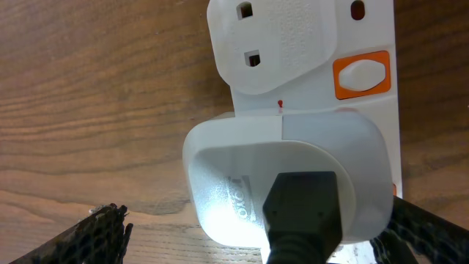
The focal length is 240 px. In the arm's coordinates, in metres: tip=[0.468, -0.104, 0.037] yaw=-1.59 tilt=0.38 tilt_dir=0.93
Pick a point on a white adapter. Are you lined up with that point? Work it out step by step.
White adapter: at (305, 50)
Spot straight below the gripper: (231, 218)
Error right in the image: about 0.023 m
Error up in the image: about 0.064 m
Image right, in the arm's axes = (cos(yaw), sin(yaw)) = (cos(-1.59), sin(-1.59)) = (-0.019, -1.000)
Image up, in the arm's axes = (-sin(yaw), cos(yaw)) = (1.000, -0.019)
Move = error right * image right + error up * image up = 0.023 * (-0.019, -1.000) + 0.064 * (1.000, -0.019) = (0.064, -0.024) m
Goal = tip + move = (0.468, -0.104) + (0.064, -0.024) = (0.532, -0.128) m
Distance to move = sqrt(0.064^2 + (-0.024)^2) = 0.068 m
Lined up (within 0.02 m)? 0.068 >= 0.02, so no
